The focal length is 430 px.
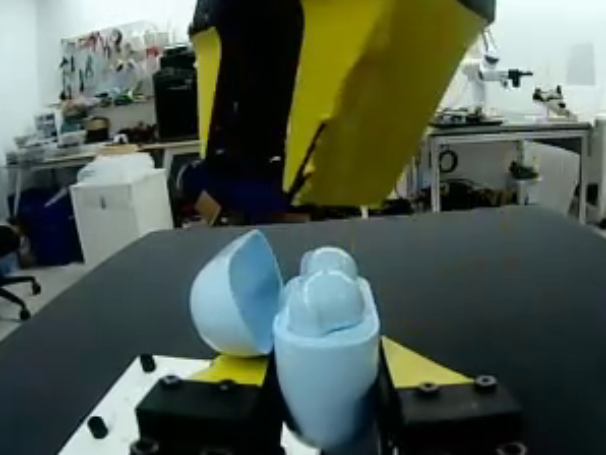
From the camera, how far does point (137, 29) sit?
297.6 centimetres

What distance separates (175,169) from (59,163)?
0.934 m

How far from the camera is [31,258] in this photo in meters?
2.758

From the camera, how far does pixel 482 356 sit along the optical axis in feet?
0.979

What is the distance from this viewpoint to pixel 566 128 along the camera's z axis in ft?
6.473

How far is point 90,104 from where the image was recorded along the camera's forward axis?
3.178 metres

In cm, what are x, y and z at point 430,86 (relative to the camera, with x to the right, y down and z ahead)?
(1.9, -2.1, 6.1)

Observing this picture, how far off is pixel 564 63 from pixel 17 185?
4.385 meters

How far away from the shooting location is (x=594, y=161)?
256.9 centimetres

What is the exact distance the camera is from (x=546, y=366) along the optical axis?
0.269 metres

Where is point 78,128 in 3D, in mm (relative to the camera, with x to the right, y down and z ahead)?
(-1881, -765, 3154)

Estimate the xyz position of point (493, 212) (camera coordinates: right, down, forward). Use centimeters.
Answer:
(29.9, -2.0, 63.1)

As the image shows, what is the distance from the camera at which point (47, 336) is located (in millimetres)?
375

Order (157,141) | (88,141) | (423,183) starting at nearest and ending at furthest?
(423,183)
(157,141)
(88,141)

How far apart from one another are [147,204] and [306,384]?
7.523ft

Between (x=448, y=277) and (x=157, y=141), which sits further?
(x=157, y=141)

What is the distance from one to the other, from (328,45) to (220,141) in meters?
0.041

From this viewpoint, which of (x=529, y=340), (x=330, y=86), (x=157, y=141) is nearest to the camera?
(x=330, y=86)

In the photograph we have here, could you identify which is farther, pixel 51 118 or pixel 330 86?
pixel 51 118

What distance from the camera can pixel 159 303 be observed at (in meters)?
0.442

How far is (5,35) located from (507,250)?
3.958m

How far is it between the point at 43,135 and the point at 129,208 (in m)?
1.762

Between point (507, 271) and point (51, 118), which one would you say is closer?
point (507, 271)
